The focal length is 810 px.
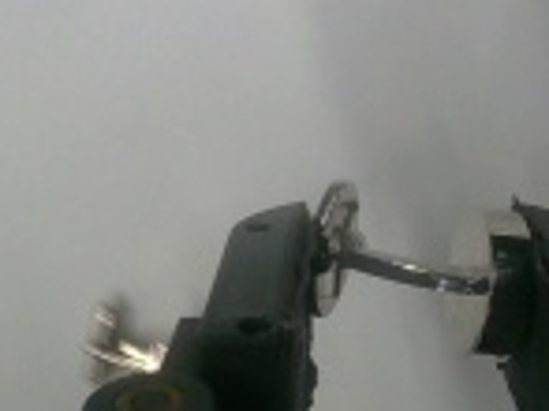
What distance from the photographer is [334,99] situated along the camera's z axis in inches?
5.82

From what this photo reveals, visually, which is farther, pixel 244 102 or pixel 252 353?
pixel 244 102

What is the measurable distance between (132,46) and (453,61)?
0.058 meters

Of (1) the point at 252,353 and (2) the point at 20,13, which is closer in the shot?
(1) the point at 252,353

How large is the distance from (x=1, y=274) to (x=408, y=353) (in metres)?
0.080

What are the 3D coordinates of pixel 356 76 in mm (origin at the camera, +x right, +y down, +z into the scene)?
(15, -23, 147)

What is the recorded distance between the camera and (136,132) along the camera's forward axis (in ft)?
0.499

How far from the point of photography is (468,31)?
0.470ft

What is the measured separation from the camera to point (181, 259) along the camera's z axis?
156 mm

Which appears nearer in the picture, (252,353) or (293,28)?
(252,353)

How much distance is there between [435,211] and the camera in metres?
0.151

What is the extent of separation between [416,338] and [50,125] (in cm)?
8.0

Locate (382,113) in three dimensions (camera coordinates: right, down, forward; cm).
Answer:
(2.0, -1.7, 14.8)

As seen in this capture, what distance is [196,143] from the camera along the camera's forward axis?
152 millimetres

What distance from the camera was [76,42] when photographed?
150 millimetres

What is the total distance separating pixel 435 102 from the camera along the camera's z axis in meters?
0.146

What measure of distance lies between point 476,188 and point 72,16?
7.9 centimetres

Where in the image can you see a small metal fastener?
[401,270]
